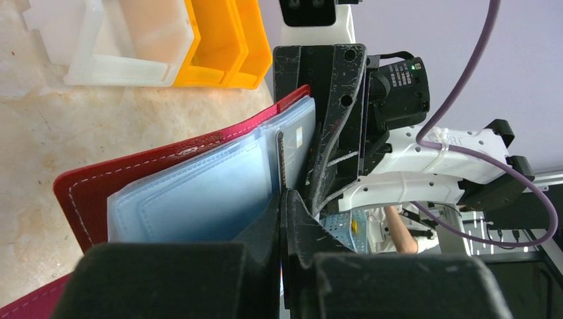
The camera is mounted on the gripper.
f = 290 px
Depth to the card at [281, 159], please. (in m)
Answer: 0.146 m
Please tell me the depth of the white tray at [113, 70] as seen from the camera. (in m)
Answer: 0.259 m
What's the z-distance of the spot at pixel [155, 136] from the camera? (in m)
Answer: 0.341 m
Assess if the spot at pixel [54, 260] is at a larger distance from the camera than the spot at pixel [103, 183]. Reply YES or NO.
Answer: YES
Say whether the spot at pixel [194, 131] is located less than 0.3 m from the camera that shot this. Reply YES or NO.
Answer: NO
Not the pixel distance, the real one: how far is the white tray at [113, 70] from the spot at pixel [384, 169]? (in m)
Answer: 0.324 m
